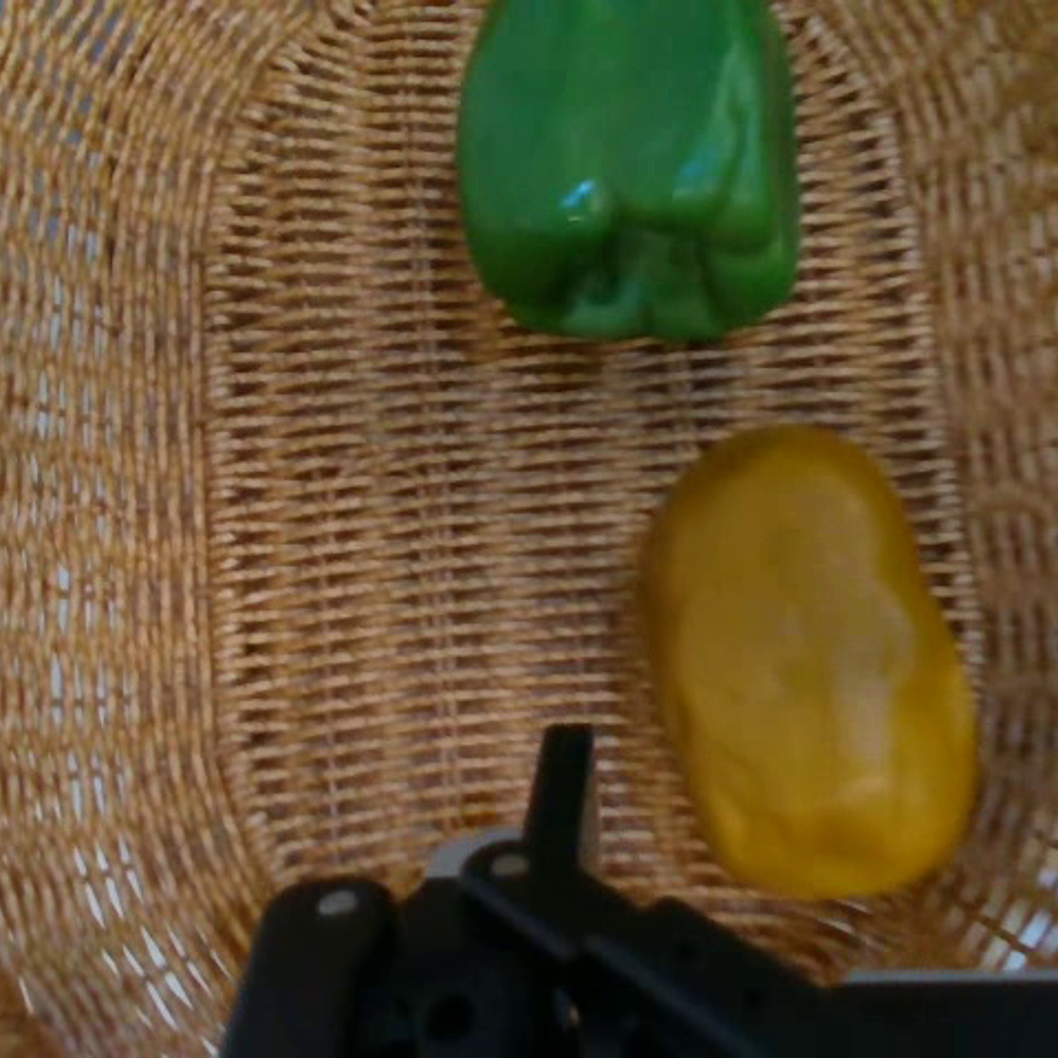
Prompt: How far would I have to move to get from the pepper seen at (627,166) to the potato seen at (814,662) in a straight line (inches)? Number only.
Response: 4.0

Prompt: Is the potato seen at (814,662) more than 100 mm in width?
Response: no

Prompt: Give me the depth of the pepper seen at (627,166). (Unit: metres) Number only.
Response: 0.256

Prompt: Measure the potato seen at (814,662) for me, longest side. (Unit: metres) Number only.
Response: 0.091

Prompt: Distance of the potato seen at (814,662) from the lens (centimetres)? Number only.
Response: 24.2

